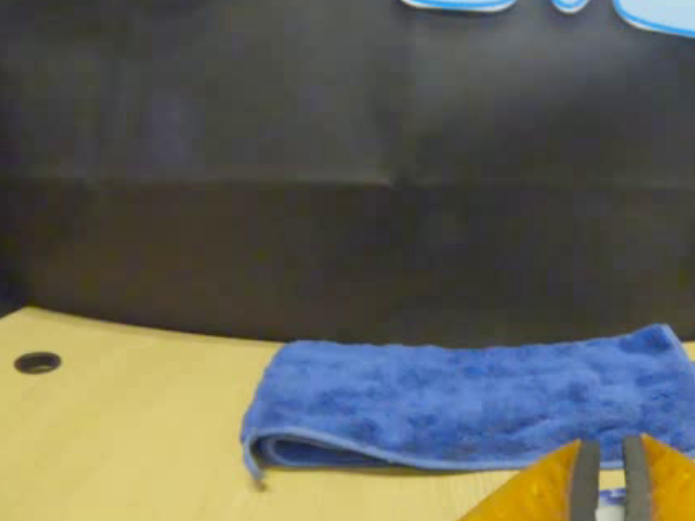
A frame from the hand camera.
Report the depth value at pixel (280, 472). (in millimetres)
349
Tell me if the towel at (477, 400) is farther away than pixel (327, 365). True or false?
false
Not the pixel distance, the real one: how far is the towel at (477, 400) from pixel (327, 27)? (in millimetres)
426
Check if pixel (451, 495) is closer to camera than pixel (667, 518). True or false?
false
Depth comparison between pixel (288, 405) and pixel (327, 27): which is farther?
pixel (327, 27)
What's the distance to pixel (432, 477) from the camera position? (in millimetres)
339
